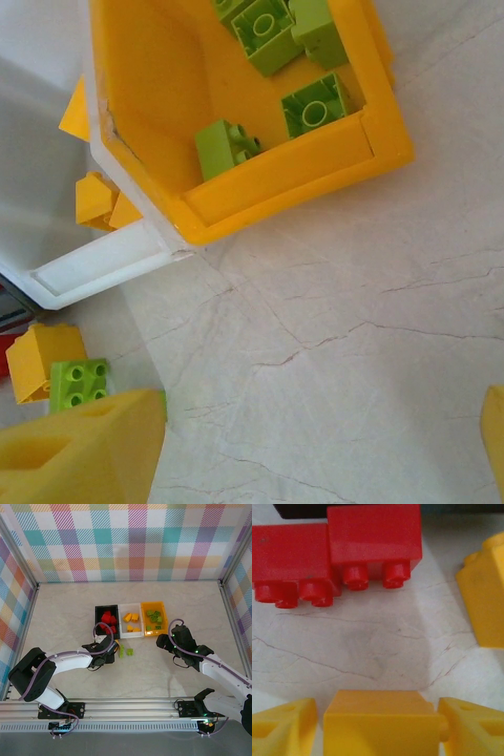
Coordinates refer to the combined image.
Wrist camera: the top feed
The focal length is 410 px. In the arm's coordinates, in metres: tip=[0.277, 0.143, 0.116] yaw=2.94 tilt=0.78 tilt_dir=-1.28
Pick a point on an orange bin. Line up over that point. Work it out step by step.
Orange bin: at (298, 173)
Where the gripper would land: (419, 374)
Error right in the image ≈ -0.039 m
Error up in the image ≈ 0.088 m
Image right, in the arm's axes = (cos(yaw), sin(yaw)) = (cos(2.94), sin(2.94)) = (-0.980, 0.200)
Image up, in the arm's axes = (-sin(yaw), cos(yaw)) = (-0.200, -0.980)
Move = error right * image right + error up * image up = -0.039 * (-0.980, 0.200) + 0.088 * (-0.200, -0.980) = (0.021, -0.094) m
New position = tip + move = (0.277, 0.143) + (0.021, -0.094) = (0.298, 0.049) m
Length of the move = sqrt(0.021^2 + (-0.094)^2) = 0.096 m
Lined up to begin with (within 0.02 m)? 0.096 >= 0.02, so no
